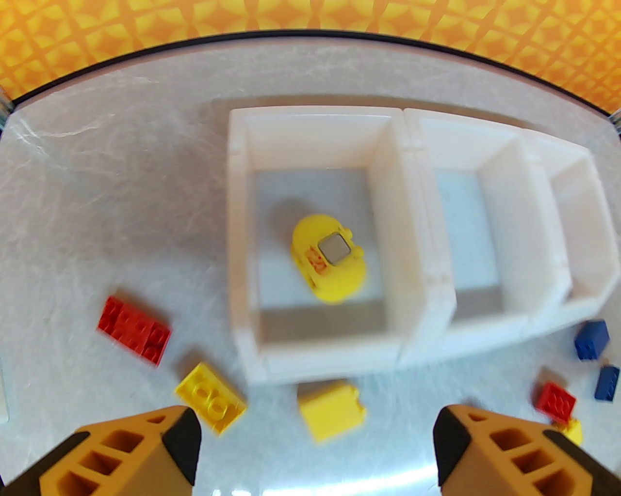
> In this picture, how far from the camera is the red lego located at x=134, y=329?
22.1 centimetres.
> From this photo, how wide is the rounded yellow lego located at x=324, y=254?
4.2 centimetres.
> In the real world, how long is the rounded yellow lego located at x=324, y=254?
6.3 centimetres.
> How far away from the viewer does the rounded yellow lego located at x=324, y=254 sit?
22.8 centimetres.
